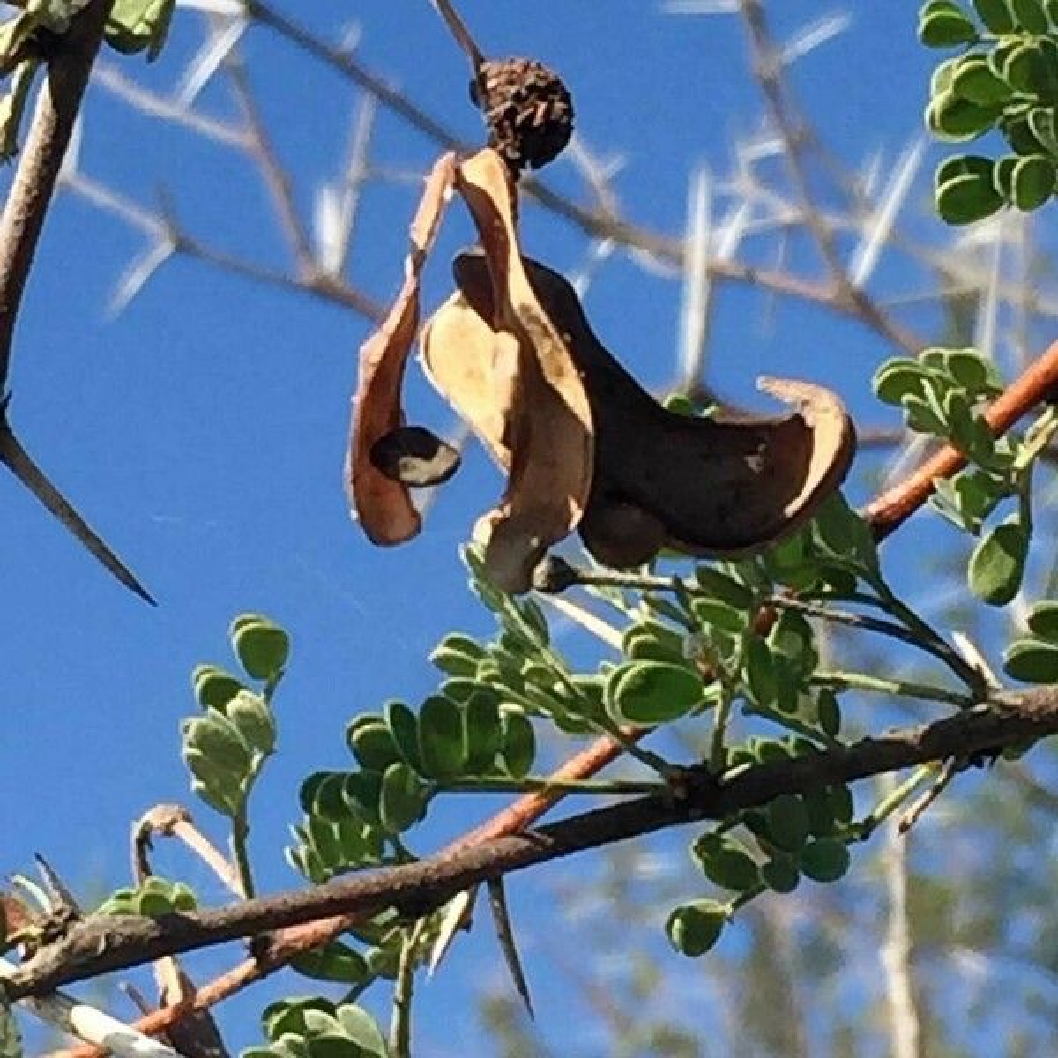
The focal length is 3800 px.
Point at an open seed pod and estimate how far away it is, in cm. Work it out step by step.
Pixel: (522, 392)
Endpoints: (494, 152), (526, 589)
Apparent span = √((526 - 494)² + (589 - 152)²) = 438 px
True span ≈ 3.0 cm
Distance from the camera = focal length × true span / apparent span = 3800 × 3.0 / 438 = 26.0 cm
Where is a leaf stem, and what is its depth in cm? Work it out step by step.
Pixel: (547, 785)
Endpoints: (434, 783), (667, 787)
Apparent span = √((667 - 434)² + (787 - 783)²) = 233 px
True span ≈ 1.8 cm
Distance from the camera = focal length × true span / apparent span = 3800 × 1.8 / 233 = 29.4 cm
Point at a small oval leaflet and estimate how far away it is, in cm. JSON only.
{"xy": [651, 692], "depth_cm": 29.4}
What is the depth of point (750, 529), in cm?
27.2
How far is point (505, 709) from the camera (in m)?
0.307
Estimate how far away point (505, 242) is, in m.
0.270
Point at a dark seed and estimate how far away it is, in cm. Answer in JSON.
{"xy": [415, 457], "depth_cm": 27.3}
